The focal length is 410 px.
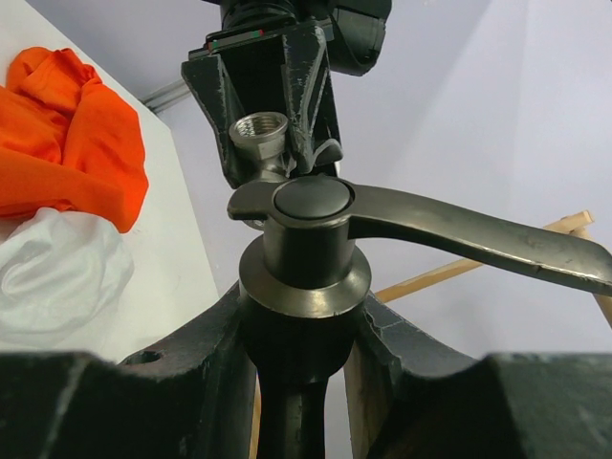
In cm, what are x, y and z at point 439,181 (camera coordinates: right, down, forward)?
(25.6, -9.3, 79.3)

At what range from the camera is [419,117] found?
82.6cm

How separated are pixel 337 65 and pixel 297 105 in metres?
0.156

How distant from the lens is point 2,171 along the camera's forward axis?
346 millimetres

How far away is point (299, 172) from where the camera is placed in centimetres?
17.8

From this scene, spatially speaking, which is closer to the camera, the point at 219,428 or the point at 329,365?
the point at 219,428

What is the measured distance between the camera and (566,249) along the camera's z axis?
0.074 metres

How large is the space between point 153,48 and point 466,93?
63.1 centimetres

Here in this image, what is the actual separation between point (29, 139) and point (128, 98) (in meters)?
0.411

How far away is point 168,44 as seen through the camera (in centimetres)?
83.1

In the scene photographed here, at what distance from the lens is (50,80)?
0.512 metres

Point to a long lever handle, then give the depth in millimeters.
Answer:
[474, 234], 75 millimeters

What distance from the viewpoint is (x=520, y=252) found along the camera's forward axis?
0.238ft

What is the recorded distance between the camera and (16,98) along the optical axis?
0.435 m

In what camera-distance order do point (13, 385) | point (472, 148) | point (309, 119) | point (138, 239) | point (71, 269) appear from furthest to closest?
point (472, 148) → point (138, 239) → point (71, 269) → point (309, 119) → point (13, 385)

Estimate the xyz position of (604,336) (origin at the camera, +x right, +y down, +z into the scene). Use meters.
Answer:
(0.502, 0.179, 0.689)

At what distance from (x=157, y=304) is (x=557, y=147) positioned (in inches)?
29.14

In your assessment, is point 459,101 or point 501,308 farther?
point 459,101
